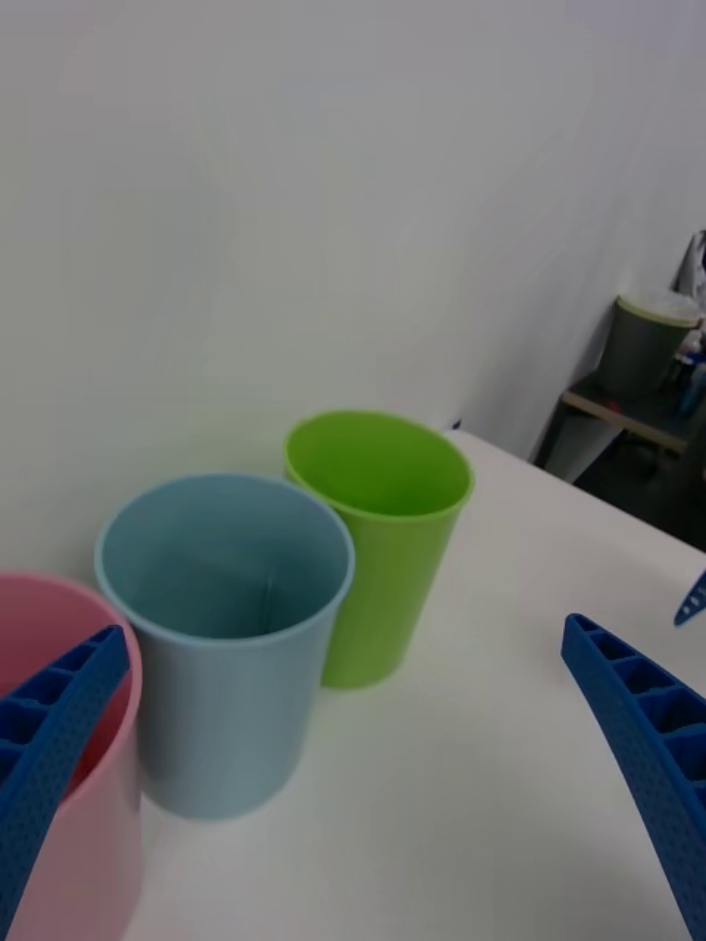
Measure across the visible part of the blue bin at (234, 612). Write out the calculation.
Physical span ≈ 25.7 cm
Edge pixels: (205, 475), (276, 790)
Apparent span = √((276 − 205)² + (790 − 475)²) = 323 px
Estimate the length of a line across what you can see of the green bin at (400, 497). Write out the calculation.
Physical span ≈ 22.3 cm
Edge pixels: (368, 413), (408, 640)
Apparent span = √((408 − 368)² + (640 − 413)²) = 230 px
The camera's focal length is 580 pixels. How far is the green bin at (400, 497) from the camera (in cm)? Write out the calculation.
Depth = focal length × physical span ÷ apparent span = 580 × 22.3 ÷ 230 = 56.2 cm
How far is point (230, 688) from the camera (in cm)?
34.0
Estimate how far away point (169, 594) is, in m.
0.47
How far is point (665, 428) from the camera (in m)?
1.47
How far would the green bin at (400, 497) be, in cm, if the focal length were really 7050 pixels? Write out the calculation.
Depth = focal length × physical span ÷ apparent span = 7050 × 22.3 ÷ 230 = 683.5 cm
